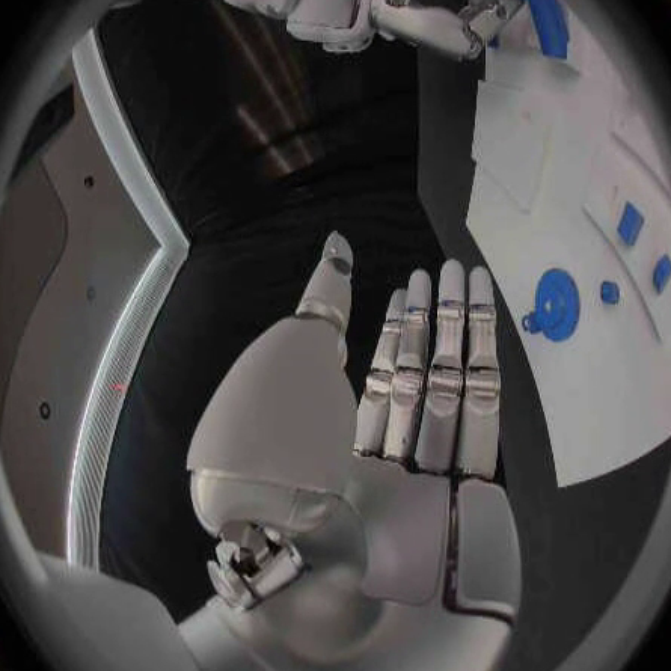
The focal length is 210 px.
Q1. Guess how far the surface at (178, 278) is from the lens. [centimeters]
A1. Close to 145.1 cm.

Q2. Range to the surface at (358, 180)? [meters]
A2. It's about 1.016 m away.

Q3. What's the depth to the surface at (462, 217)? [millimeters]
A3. Around 347 mm.

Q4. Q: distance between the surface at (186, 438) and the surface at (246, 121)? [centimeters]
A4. It's about 137.3 cm.

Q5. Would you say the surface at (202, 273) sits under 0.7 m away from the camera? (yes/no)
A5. No.

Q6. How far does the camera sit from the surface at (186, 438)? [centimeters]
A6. Roughly 81.6 cm.

